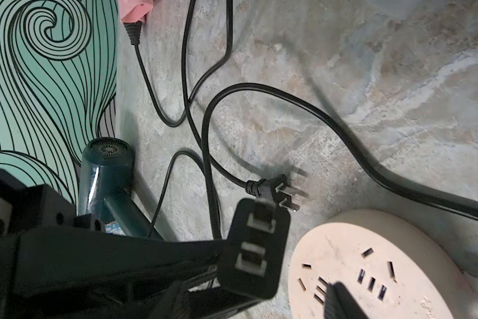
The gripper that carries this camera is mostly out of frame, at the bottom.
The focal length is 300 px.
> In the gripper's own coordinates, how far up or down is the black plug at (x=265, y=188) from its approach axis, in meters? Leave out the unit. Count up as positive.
-0.055
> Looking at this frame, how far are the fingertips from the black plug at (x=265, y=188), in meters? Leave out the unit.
0.139
